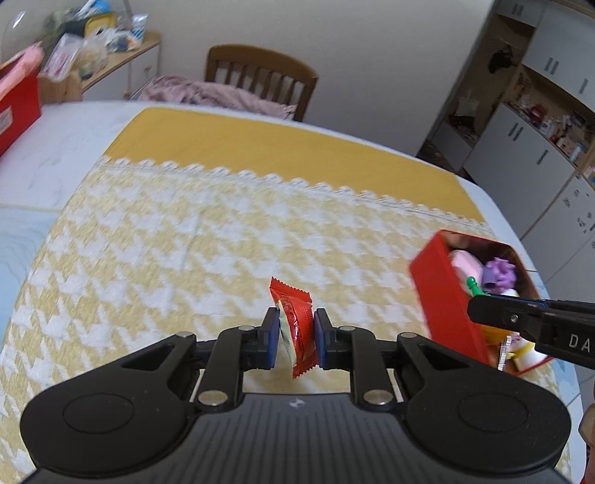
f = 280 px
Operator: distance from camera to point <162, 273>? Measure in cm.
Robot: Somewhere near 23.7 cm.
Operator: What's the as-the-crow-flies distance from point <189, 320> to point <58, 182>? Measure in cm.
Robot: I'd say 27.6 cm.
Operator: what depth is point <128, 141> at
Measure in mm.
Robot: I'd say 351 mm.
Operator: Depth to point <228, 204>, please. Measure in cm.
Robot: Depth: 31.7 cm.
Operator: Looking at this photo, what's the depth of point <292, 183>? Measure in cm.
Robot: 37.4 cm, roughly.
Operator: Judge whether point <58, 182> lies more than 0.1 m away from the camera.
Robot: yep
